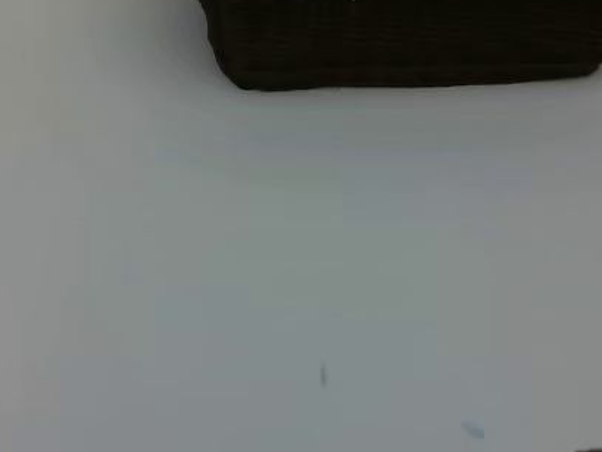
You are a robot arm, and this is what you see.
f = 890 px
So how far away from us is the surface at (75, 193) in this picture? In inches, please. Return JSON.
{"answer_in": 18.4}

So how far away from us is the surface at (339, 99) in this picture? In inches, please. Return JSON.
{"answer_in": 20.8}

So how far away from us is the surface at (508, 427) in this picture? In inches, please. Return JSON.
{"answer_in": 15.7}

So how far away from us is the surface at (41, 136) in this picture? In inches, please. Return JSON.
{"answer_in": 19.3}

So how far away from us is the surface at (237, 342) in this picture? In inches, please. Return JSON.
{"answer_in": 16.4}

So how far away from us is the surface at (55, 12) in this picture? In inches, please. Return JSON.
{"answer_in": 22.1}

